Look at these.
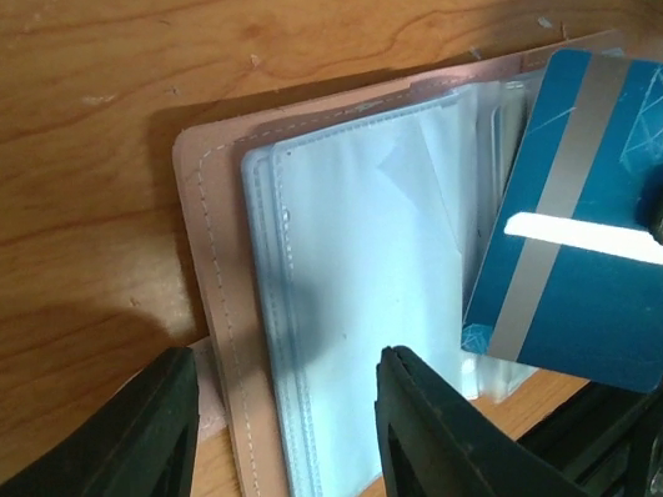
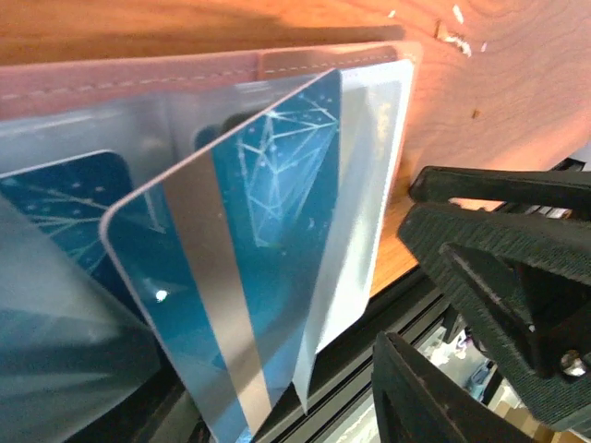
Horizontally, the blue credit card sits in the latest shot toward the left.
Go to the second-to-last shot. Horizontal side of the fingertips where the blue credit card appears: right
